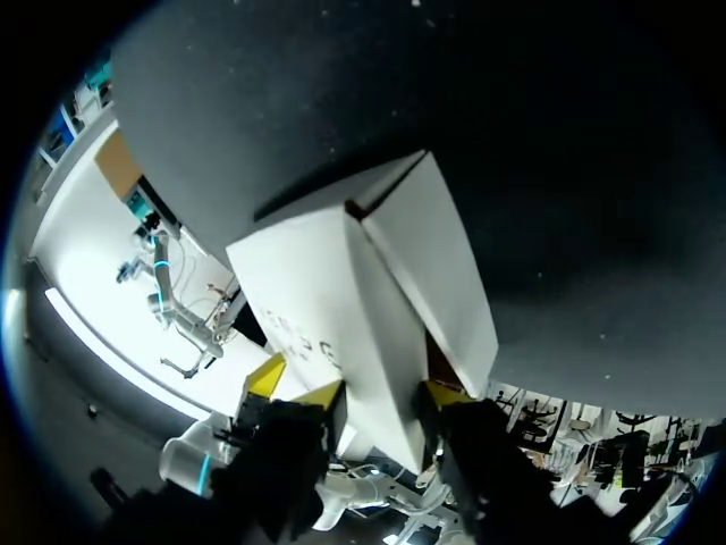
depth check: pixel (277, 249) vs pixel (335, 486), which is farther
[A] pixel (277, 249) [B] pixel (335, 486)
Answer: B
depth check: pixel (238, 161) vs pixel (222, 407), which is farther
[A] pixel (238, 161) [B] pixel (222, 407)
Answer: B
depth check: pixel (410, 185) vs pixel (227, 383), which is farther
[A] pixel (410, 185) [B] pixel (227, 383)
Answer: B
